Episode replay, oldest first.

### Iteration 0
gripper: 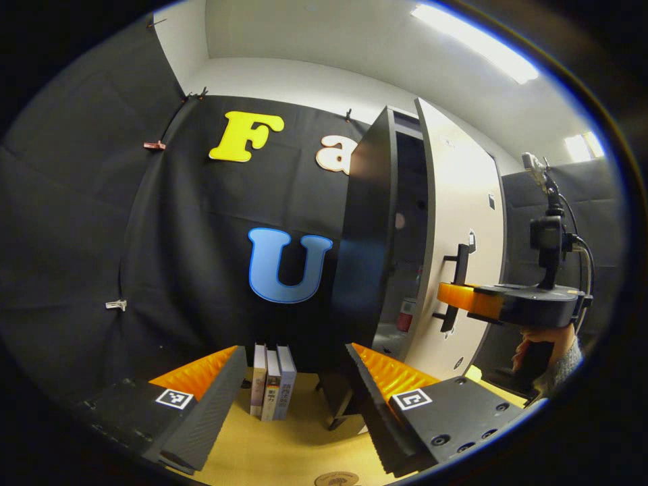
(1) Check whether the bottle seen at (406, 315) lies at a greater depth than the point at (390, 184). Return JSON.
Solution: {"answer": true}
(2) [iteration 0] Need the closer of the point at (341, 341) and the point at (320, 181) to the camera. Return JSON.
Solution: {"answer": "point at (341, 341)"}
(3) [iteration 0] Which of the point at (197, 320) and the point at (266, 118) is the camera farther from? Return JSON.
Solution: {"answer": "point at (266, 118)"}

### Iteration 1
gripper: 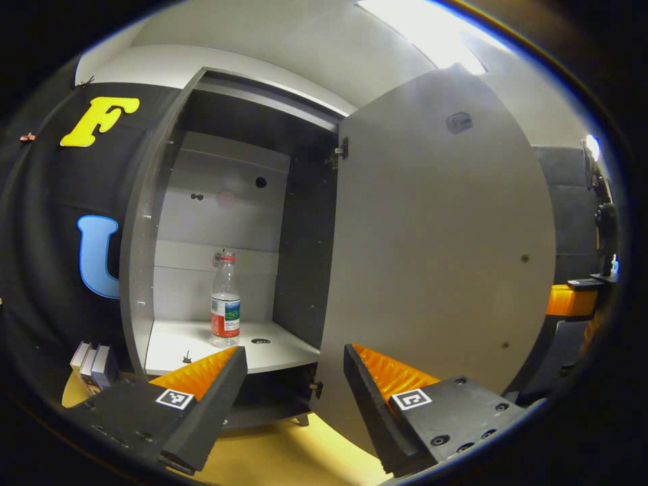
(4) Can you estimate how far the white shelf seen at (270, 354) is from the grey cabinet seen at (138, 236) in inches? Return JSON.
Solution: {"answer_in": 14}
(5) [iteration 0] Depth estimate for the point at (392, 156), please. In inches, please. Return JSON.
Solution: {"answer_in": 16}
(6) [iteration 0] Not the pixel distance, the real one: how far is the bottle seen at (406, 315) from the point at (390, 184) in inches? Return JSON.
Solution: {"answer_in": 15}
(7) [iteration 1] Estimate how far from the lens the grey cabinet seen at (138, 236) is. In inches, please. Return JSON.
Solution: {"answer_in": 9}
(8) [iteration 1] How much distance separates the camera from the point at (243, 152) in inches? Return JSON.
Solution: {"answer_in": 23}
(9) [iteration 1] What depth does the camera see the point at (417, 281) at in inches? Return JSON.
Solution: {"answer_in": 11}
